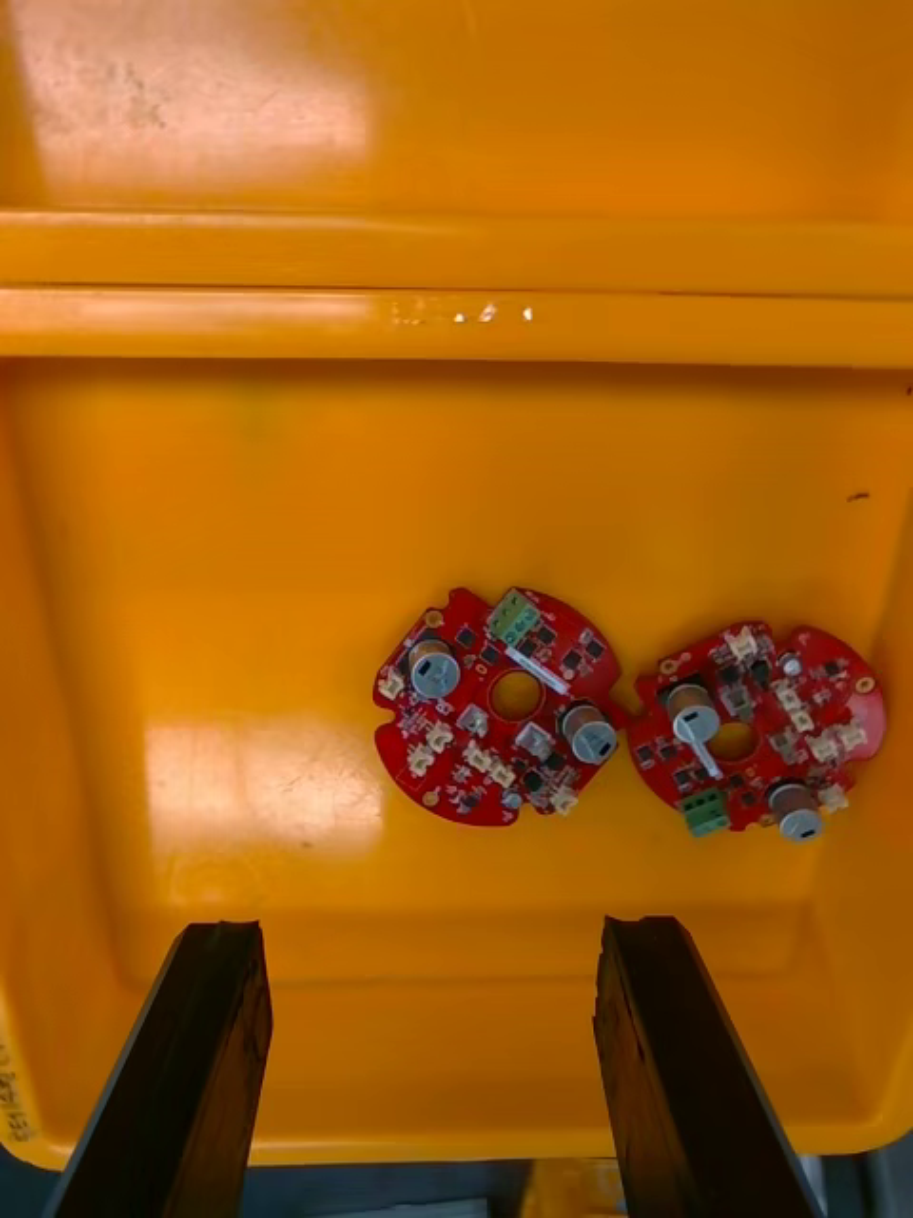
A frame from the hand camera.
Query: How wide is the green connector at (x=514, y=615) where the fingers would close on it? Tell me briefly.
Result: The green connector at (x=514, y=615) measures 0.018 m across.
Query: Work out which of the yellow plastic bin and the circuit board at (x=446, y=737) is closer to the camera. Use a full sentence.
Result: Looking at the yellow plastic bin and the circuit board at (x=446, y=737), the camera sits closer to the yellow plastic bin.
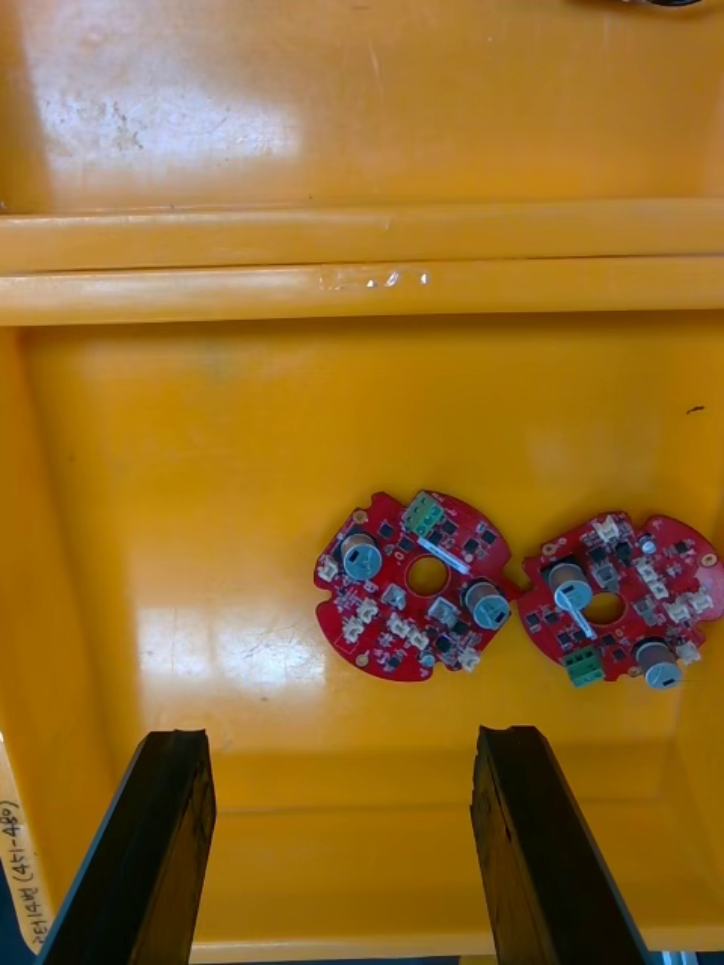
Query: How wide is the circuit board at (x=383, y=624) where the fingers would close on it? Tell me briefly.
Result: The circuit board at (x=383, y=624) measures 0.085 m across.
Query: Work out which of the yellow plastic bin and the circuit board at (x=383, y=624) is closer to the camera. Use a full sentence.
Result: Looking at the yellow plastic bin and the circuit board at (x=383, y=624), the camera sits closer to the yellow plastic bin.
